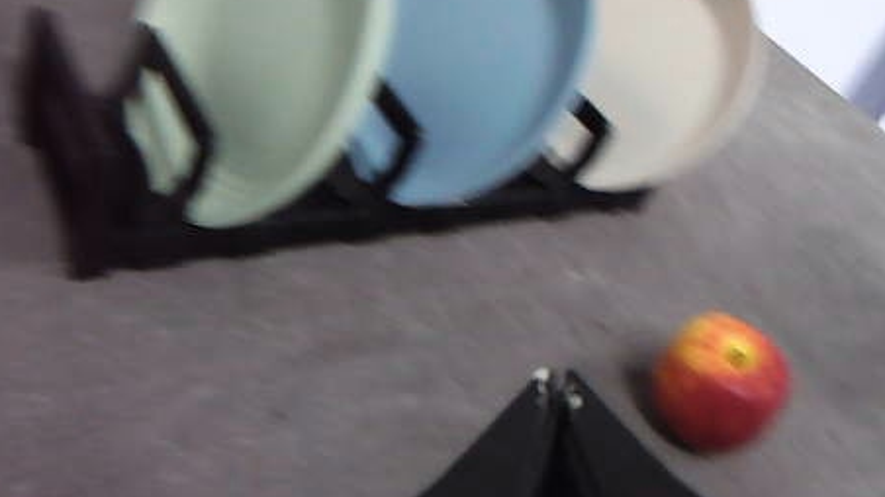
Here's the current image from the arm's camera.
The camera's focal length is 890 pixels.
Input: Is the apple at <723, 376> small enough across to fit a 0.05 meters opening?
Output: no
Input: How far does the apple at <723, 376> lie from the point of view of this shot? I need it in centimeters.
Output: 47.5 centimeters
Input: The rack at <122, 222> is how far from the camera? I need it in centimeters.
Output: 43.4 centimeters
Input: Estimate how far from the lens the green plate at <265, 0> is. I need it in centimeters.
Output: 49.0 centimeters
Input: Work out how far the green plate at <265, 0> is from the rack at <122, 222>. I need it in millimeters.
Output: 143 millimeters
